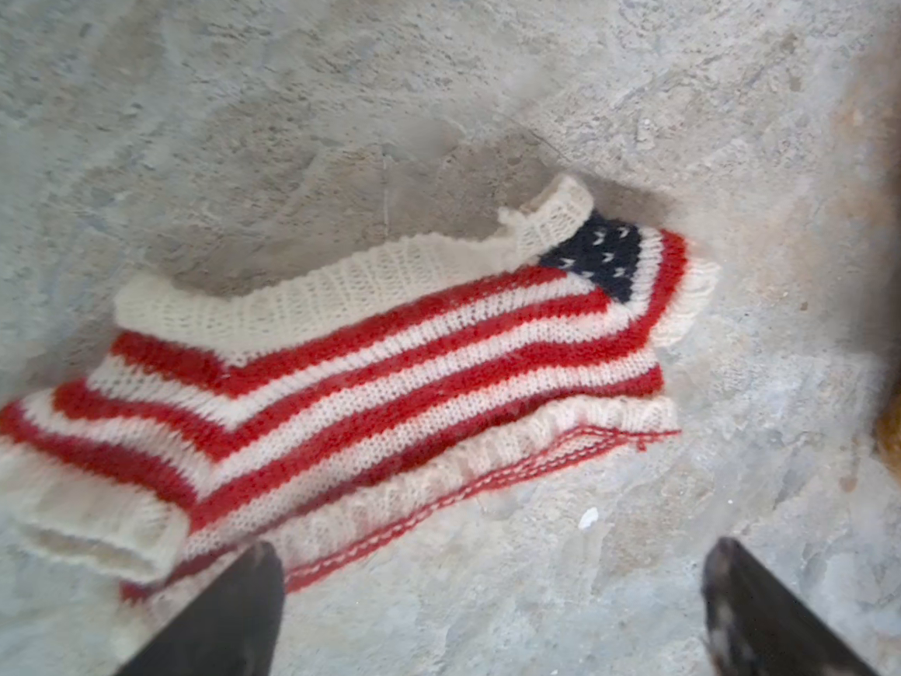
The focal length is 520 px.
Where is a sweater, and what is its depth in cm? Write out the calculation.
Position in the image: (352, 369)
Edge pixels: (315, 269), (380, 549)
Size in the image = sqrt((380 - 315)**2 + (549 - 269)**2) = 287 px
True size ~ 8.3 cm
Depth = focal length * true size / size in the image = 520 * 8.3 / 287 = 15.0 cm
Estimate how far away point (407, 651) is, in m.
0.19
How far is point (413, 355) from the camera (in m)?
0.16
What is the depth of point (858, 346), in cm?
22.5
